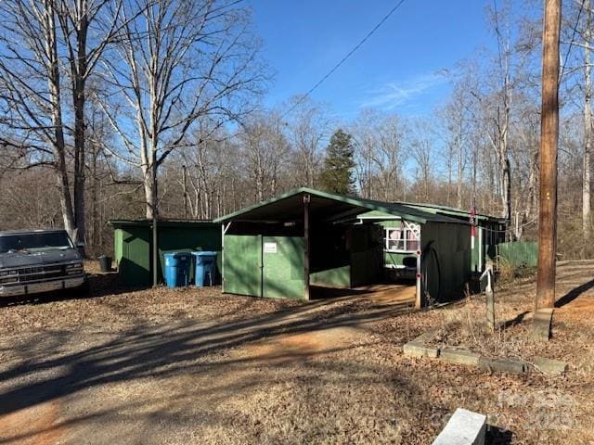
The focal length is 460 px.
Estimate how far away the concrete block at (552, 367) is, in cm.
548.4
